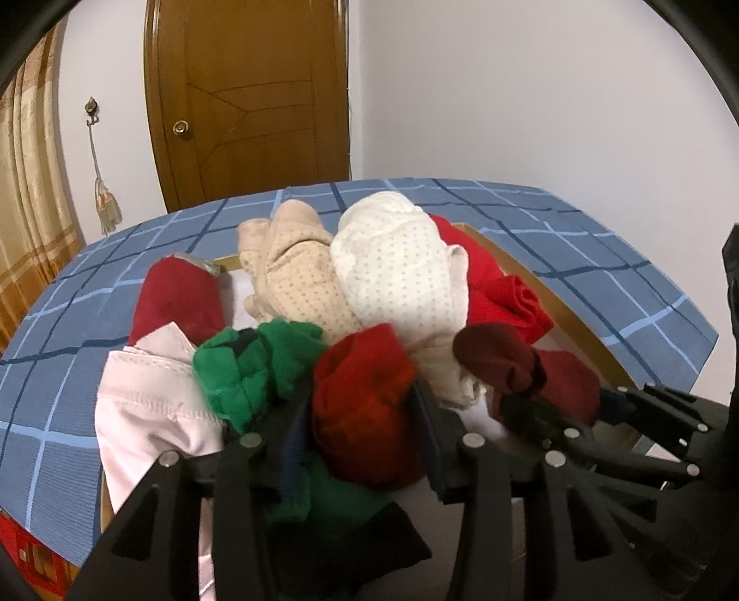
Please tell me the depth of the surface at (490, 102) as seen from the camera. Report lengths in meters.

0.599 m from the camera.

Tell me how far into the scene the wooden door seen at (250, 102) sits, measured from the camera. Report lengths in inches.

Roughly 34.5 in from the viewpoint.

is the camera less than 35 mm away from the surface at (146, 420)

no

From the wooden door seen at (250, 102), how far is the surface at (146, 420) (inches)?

~51.1 in

